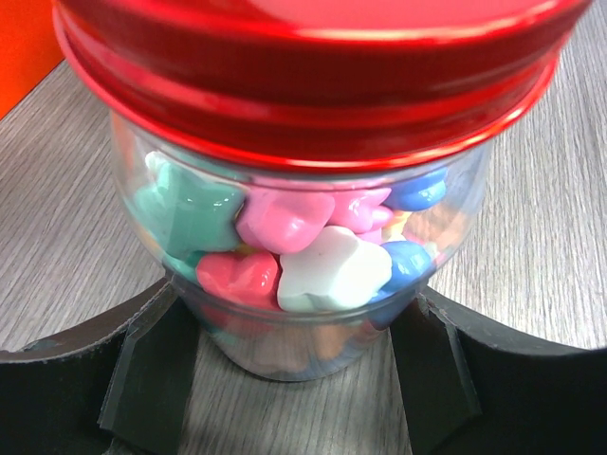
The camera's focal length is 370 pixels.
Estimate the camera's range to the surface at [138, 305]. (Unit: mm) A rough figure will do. approximately 101 mm
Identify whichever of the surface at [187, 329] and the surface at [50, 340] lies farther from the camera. the surface at [187, 329]
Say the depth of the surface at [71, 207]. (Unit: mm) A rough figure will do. approximately 169 mm
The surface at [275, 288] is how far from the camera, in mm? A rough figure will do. approximately 73 mm
